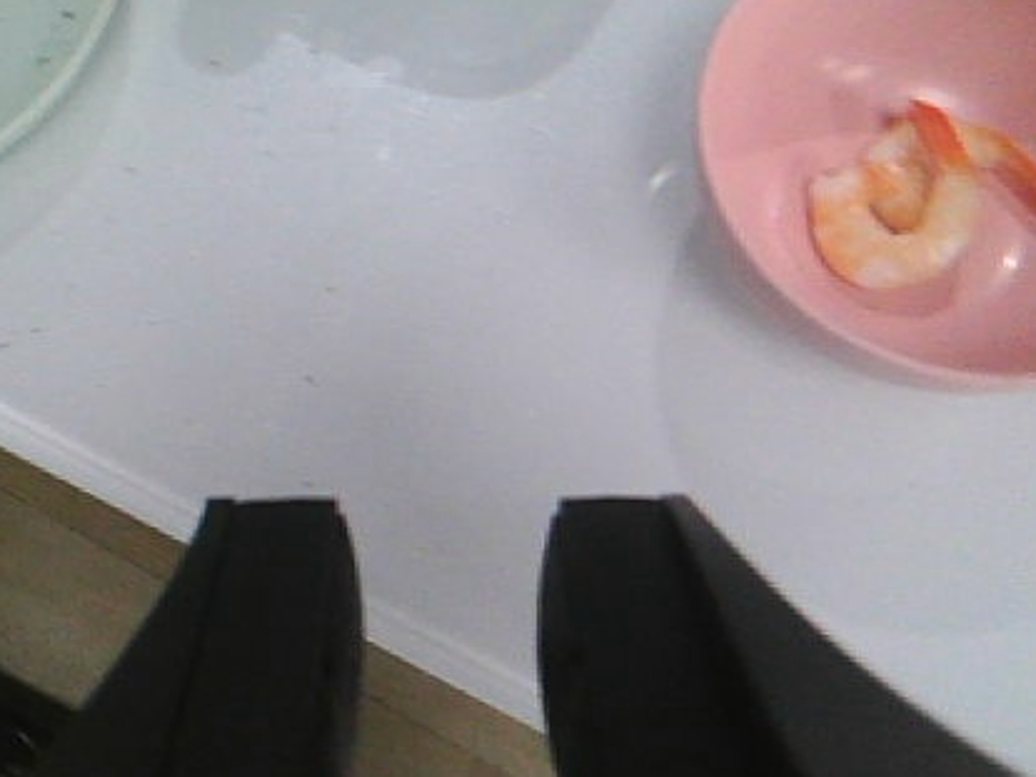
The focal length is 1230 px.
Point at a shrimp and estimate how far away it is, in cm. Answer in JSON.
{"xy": [864, 251], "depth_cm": 34.2}
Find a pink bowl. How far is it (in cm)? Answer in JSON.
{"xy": [974, 13], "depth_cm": 34.6}
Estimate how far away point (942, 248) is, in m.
0.34
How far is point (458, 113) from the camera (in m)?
0.38
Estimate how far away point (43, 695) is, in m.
1.08
